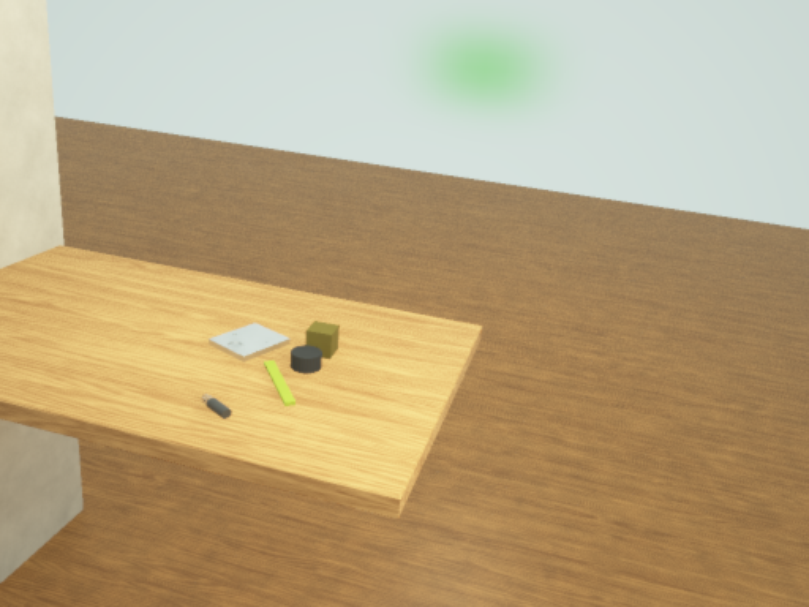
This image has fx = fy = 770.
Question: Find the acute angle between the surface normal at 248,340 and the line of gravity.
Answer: 1 degree

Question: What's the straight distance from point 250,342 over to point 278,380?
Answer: 12.3 centimetres

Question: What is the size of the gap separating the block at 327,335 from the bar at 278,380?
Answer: 5.7 centimetres

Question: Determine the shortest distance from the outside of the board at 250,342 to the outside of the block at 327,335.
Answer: 3.4 centimetres

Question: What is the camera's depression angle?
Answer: 22 degrees

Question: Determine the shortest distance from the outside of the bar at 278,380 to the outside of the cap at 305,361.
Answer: 2.1 centimetres

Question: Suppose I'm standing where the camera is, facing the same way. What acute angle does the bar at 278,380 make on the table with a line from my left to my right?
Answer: 68 degrees

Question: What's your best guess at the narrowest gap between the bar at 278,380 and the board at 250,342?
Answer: 2.6 centimetres

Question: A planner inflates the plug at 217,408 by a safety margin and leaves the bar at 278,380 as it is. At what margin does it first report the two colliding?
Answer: 7.2 centimetres

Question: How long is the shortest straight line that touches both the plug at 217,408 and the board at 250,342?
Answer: 12.3 centimetres

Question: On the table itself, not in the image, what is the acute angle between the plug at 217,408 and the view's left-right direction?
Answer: 45 degrees

